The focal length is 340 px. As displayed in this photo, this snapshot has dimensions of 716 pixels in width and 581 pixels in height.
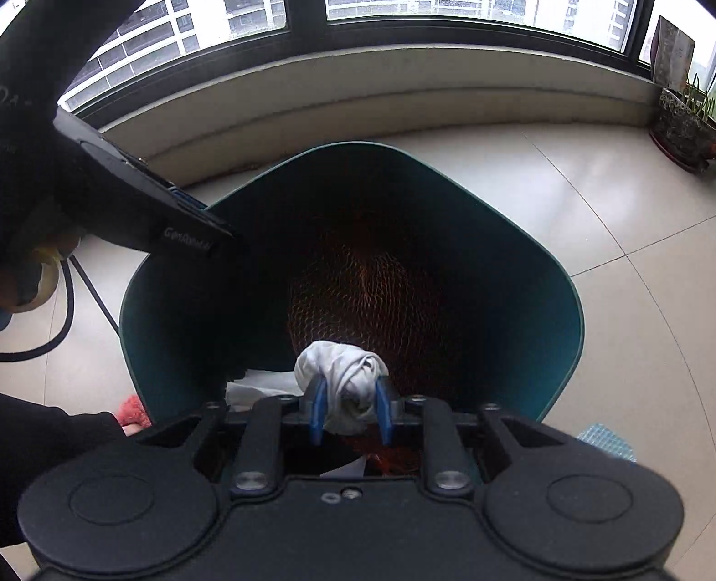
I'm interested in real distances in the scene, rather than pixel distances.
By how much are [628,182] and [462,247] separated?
30.88 inches

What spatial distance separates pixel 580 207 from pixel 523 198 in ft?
0.457

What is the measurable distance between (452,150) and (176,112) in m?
0.569

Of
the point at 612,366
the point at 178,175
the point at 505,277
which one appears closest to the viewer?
the point at 505,277

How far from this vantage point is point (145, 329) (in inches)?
7.06

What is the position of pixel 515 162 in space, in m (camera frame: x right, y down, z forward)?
(0.340, -0.280, 0.651)

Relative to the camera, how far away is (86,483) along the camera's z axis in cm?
4.2

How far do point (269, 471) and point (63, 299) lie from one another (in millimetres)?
732

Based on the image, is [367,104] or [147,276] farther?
[367,104]

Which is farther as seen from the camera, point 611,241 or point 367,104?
point 367,104

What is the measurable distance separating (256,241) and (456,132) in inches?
24.96

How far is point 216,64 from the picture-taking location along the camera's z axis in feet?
1.669

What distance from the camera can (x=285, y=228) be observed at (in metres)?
0.269

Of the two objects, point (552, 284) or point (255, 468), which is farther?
point (552, 284)

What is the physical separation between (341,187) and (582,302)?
43.9 centimetres

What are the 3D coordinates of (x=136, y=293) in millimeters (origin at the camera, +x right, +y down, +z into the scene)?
(-135, 0, 179)

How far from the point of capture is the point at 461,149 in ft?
2.205

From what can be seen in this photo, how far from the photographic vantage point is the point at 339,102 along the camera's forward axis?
0.628m

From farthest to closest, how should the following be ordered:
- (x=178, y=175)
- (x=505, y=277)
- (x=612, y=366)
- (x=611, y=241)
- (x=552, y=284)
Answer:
(x=178, y=175), (x=611, y=241), (x=612, y=366), (x=505, y=277), (x=552, y=284)

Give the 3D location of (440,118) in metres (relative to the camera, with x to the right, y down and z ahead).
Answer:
(0.190, -0.402, 0.710)

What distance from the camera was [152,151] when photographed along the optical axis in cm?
56.9

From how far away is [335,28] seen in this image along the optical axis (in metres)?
0.525

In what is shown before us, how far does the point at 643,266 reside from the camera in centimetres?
50.5
